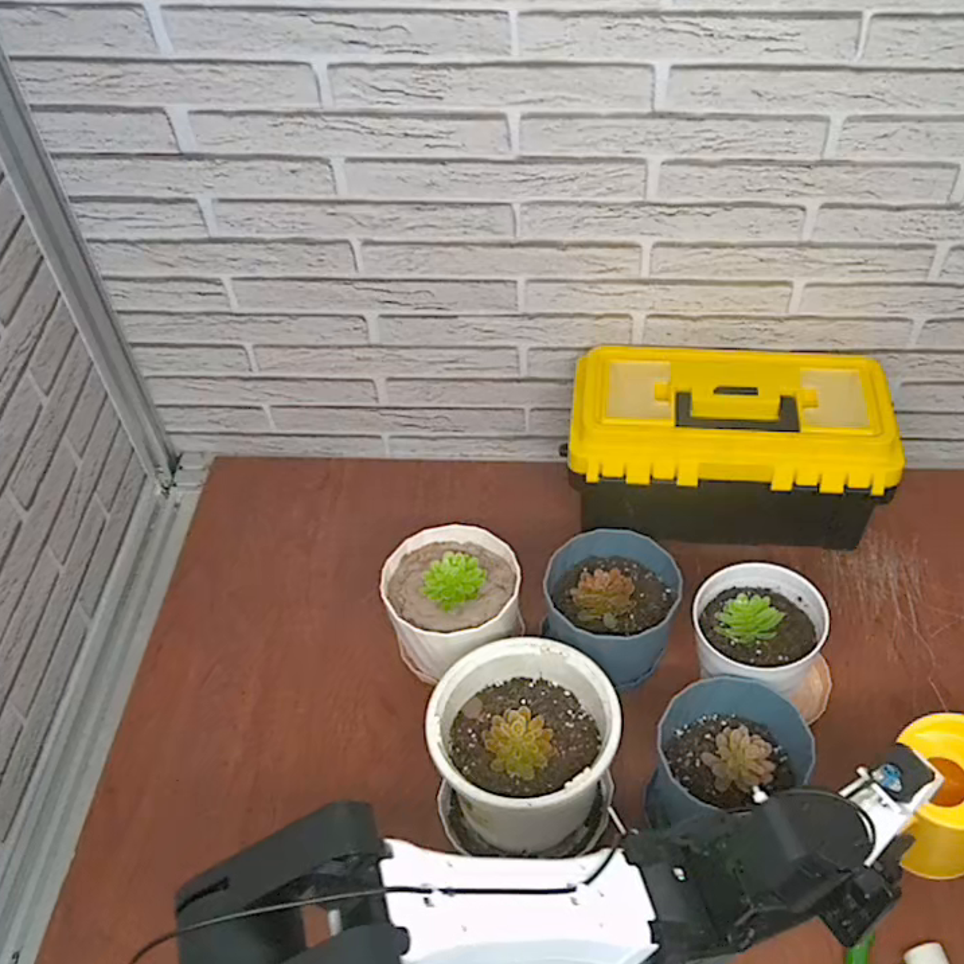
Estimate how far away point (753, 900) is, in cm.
59.2
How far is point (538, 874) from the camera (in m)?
0.540
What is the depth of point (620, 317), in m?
1.109
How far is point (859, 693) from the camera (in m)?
1.033
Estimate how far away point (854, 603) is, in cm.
109.6
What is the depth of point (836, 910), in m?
0.679
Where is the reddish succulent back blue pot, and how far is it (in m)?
(603, 594), 0.964 m
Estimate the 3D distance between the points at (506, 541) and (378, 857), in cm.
53.2
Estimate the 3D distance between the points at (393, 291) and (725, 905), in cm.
75.6
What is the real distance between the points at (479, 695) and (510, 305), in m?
0.447
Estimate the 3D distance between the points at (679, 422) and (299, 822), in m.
0.661
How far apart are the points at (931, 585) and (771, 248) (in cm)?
41.9
